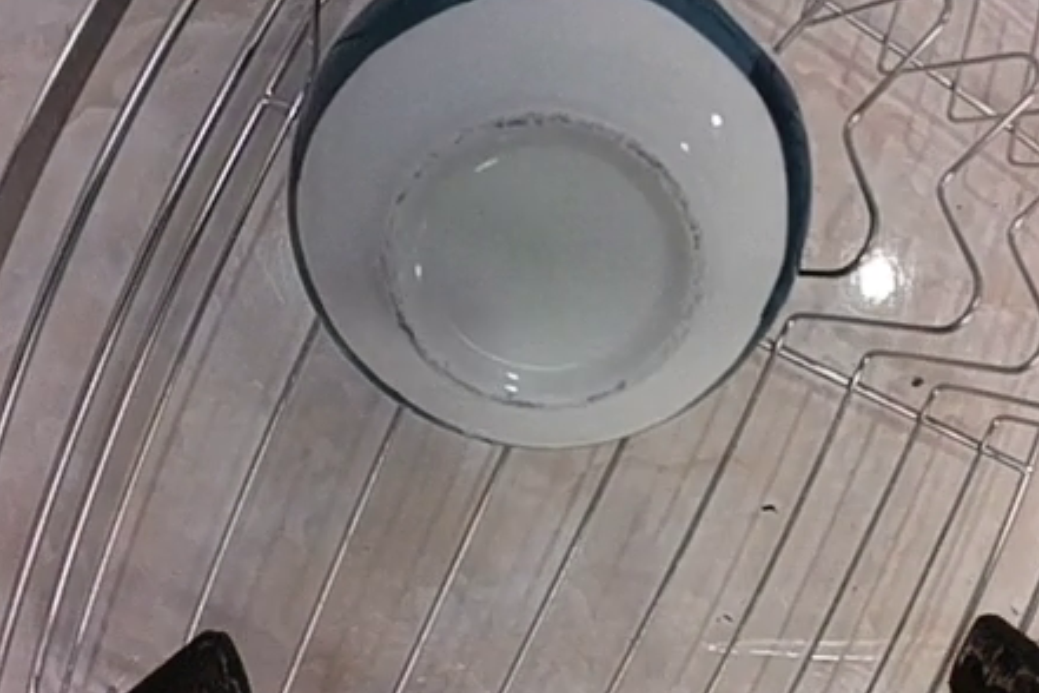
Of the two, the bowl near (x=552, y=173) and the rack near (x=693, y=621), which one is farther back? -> rack
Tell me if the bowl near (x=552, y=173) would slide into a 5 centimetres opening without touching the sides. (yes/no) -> no
